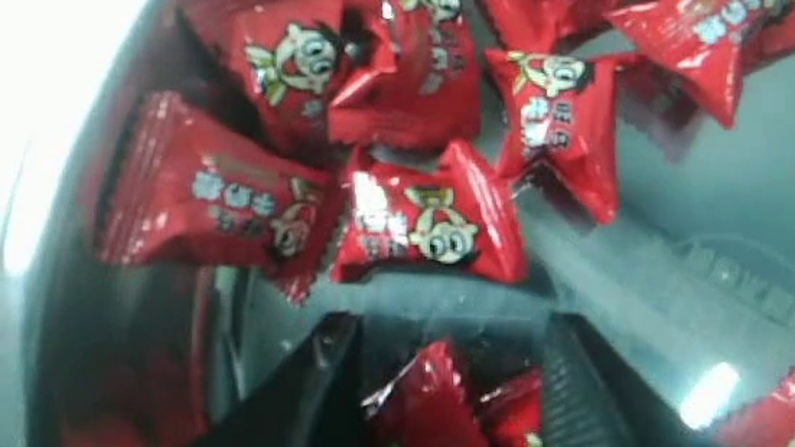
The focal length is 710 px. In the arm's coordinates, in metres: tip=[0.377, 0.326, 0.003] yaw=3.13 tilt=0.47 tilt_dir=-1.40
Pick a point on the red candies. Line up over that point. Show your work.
Red candies: at (433, 436)
Going straight down, the gripper lands at: (456, 364)
Error right in the image ≈ -0.003 m
Error up in the image ≈ -0.010 m
Image right, in the arm's axes = (cos(yaw), sin(yaw)) = (cos(3.13), sin(3.13)) = (-1.000, 0.012)
Image up, in the arm's axes = (-sin(yaw), cos(yaw)) = (-0.012, -1.000)
Move = error right · image right + error up · image up = -0.003 · (-1.000, 0.012) + (-0.010) · (-0.012, -1.000) = (0.003, 0.010) m
Target = tip + move = (0.377, 0.326) + (0.003, 0.010) = (0.380, 0.336) m
Distance to move = √(0.003² + 0.010²) = 0.010 m
Lined up to begin with (within 0.02 m)? 0.010 < 0.02, so yes
